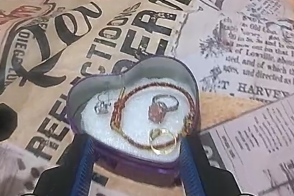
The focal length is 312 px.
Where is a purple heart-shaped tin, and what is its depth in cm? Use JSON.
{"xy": [137, 163], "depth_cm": 19.7}
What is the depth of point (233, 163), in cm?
20.9
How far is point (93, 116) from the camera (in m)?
0.23
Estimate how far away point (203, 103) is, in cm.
25.6
